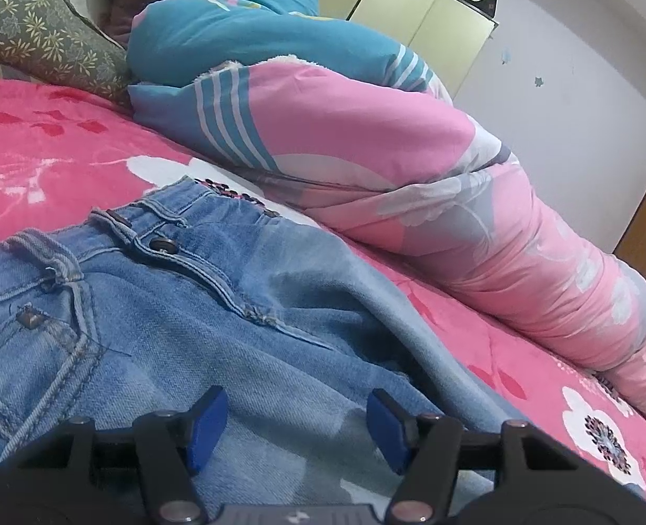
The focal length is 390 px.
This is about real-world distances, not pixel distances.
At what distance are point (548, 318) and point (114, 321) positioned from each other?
0.674 metres

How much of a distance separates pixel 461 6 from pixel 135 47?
1.981 meters

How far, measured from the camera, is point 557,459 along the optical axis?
7.1 centimetres

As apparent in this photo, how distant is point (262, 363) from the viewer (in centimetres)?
15.5

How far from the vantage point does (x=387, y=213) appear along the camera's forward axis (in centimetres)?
53.4

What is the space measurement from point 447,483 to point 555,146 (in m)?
2.910

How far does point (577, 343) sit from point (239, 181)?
68.0 cm

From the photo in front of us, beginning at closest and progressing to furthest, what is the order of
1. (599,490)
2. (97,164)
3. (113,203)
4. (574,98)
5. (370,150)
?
1. (599,490)
2. (113,203)
3. (97,164)
4. (370,150)
5. (574,98)

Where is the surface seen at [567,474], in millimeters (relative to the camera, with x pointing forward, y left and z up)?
(61, -52, -42)

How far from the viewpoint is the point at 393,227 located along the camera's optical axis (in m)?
0.541

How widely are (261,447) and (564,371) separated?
67.8cm

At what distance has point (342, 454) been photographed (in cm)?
14.2

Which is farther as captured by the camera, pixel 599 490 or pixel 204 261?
pixel 204 261

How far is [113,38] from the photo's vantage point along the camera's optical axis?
2.436 feet

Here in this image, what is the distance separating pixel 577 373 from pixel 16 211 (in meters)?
0.888

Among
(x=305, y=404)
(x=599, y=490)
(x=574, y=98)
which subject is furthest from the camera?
(x=574, y=98)

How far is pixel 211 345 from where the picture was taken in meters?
0.153

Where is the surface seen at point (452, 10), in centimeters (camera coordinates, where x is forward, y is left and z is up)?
(180.7, -74.6, 144.0)

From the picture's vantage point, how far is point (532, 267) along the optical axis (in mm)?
562

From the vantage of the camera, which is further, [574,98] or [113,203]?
[574,98]

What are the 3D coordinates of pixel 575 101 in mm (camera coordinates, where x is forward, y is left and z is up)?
(2198, -1783, 1179)

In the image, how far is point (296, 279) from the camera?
0.251m

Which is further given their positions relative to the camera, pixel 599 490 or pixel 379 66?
pixel 379 66
